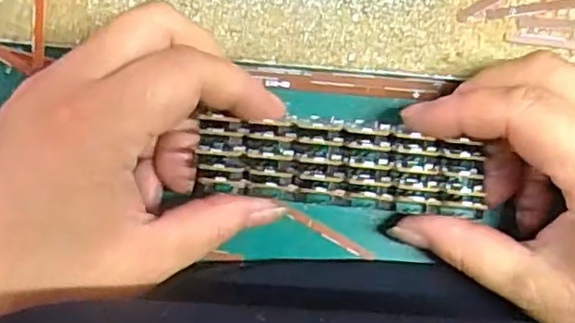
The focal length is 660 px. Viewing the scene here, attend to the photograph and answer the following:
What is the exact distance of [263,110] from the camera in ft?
0.769

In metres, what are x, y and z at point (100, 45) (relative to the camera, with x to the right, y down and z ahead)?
(-0.058, -0.036, 0.211)

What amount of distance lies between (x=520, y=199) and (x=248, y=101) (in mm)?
115

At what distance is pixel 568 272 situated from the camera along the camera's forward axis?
21.2cm

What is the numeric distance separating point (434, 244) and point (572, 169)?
6.0cm

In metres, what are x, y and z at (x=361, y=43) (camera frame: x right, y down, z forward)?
(0.029, -0.046, 0.255)

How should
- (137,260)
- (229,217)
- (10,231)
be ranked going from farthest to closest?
1. (229,217)
2. (137,260)
3. (10,231)

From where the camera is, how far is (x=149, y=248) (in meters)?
0.220

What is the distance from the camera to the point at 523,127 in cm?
20.8

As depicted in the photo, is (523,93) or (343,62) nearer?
(523,93)

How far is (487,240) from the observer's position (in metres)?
0.231

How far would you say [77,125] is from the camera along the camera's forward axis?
19.5 centimetres

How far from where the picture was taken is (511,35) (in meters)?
0.255

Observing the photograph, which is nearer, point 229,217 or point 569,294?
point 569,294

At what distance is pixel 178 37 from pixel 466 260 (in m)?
0.128

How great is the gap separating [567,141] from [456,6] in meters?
0.079

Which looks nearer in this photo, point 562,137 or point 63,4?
point 562,137

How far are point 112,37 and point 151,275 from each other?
0.258 feet

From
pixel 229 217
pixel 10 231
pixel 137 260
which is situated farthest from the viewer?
pixel 229 217

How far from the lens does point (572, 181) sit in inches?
7.97

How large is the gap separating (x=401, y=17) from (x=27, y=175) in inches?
5.79

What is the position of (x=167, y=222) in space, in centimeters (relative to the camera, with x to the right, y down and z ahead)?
(-4.1, 2.1, 22.8)

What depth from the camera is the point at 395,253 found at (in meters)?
0.262
